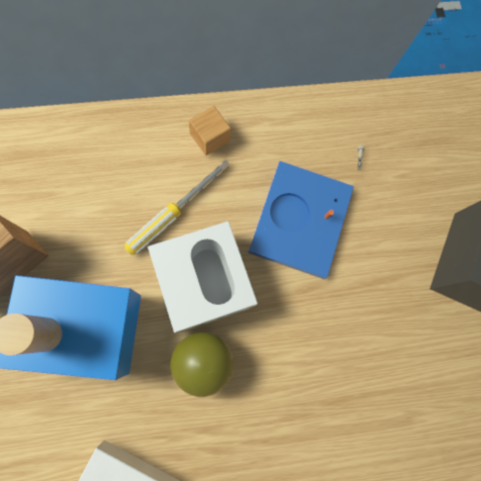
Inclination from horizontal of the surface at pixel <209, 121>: 0 deg
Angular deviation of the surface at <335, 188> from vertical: 90 deg
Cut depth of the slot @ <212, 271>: 5.0 centimeters
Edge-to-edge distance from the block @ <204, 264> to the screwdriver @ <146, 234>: 1.3 centimeters
